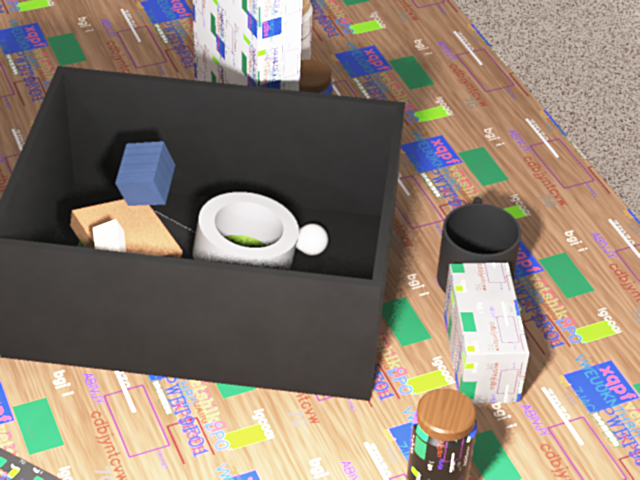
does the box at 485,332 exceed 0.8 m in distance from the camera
Yes

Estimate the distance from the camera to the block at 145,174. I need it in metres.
1.6

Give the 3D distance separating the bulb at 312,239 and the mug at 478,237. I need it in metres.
0.2

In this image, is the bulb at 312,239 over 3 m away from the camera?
No

